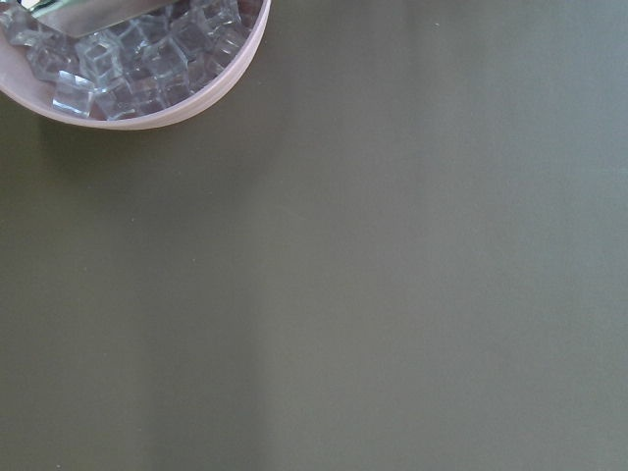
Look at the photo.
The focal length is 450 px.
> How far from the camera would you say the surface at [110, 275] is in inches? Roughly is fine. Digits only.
14
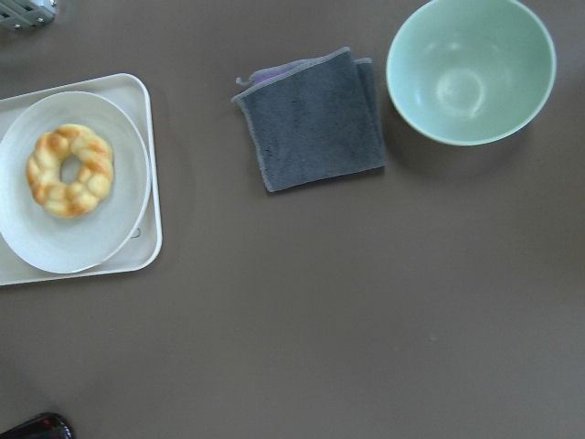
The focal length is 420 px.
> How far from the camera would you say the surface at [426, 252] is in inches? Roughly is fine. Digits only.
16
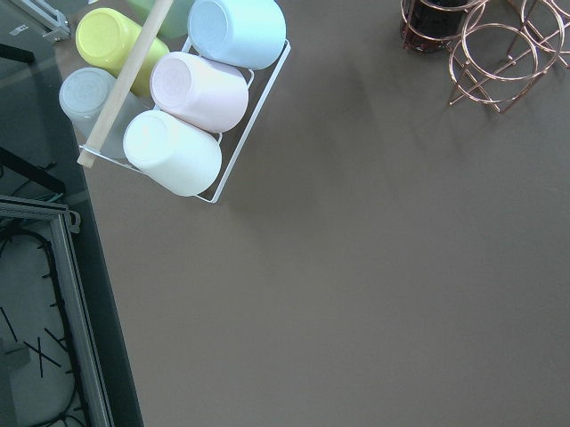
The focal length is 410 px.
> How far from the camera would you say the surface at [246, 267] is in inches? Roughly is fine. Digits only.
21
